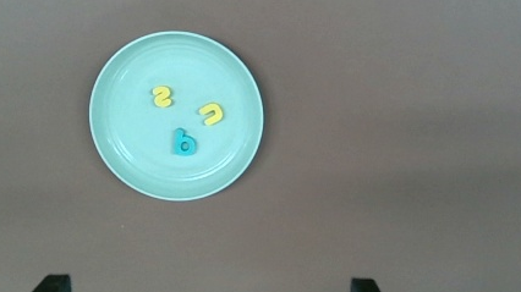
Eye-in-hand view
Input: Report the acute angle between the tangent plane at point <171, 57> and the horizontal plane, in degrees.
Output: 10°
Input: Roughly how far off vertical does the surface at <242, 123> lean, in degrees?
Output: 72°
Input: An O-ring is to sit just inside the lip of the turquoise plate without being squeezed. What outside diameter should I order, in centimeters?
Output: 19 cm
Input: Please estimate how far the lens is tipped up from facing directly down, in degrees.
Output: 16°
